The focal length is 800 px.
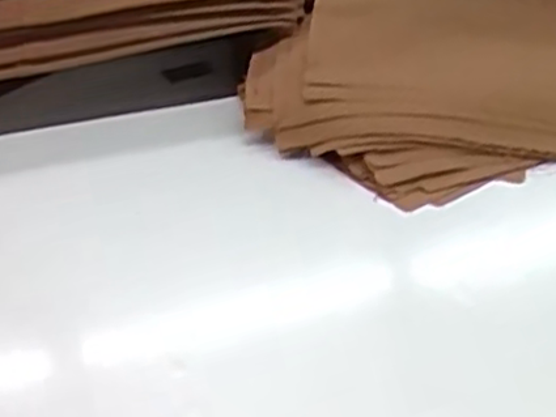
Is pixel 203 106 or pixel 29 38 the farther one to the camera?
pixel 203 106

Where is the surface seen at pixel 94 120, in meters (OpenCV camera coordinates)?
(-0.118, -0.056, 0.511)

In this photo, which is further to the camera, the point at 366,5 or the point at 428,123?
the point at 366,5

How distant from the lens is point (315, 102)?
472 mm

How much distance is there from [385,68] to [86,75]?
0.184 m

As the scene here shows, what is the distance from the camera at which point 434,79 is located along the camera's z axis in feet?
1.560

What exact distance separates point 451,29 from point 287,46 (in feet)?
0.325

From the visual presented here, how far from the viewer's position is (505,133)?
0.463 meters

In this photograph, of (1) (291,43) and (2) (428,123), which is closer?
(2) (428,123)

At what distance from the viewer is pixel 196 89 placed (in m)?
0.533

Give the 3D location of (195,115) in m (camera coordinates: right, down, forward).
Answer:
(-0.055, -0.060, 0.525)

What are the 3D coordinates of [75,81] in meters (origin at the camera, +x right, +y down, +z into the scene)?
(-0.128, -0.080, 0.501)

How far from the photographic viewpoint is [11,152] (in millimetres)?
499

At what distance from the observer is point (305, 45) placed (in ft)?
1.648

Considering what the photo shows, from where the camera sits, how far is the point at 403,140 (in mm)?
455

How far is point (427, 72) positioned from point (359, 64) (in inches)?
1.54

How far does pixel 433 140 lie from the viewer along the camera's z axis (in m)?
0.455

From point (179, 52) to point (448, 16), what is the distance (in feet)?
0.588

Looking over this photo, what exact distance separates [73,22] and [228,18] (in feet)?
0.315

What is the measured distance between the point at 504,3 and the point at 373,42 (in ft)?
0.273

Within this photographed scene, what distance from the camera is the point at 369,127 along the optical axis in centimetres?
46.0
